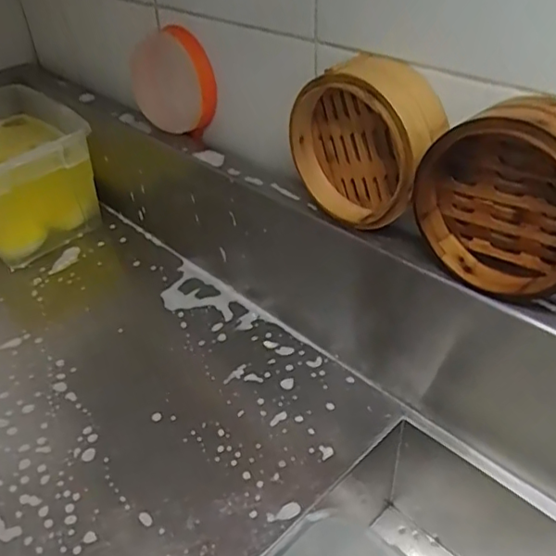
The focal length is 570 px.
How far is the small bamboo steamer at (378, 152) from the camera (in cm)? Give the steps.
Endpoints: (403, 62), (326, 212)
True span ~ 17.6 cm
Apparent span = sqrt((403 - 326)**2 + (212 - 62)**2) = 169 px
Depth = focal length * true span / apparent span = 570 * 17.6 / 169 = 59.4 cm
